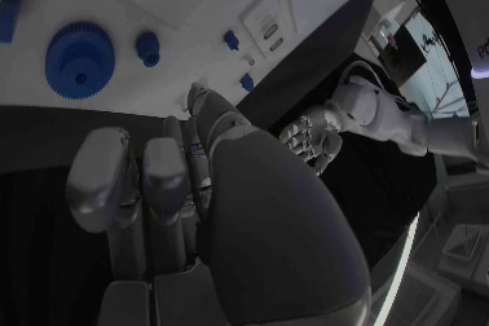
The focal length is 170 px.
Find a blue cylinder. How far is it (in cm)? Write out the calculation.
Pixel: (146, 47)
Opposite edges: (148, 31), (148, 66)
Size in the image = 66 − 31 = 35 px
True size ≈ 2.7 cm
Distance = focal length × true size ÷ size in the image = 170 × 2.7 ÷ 35 = 13.1 cm
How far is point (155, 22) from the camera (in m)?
0.132
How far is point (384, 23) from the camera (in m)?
1.013
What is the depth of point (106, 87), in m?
0.144
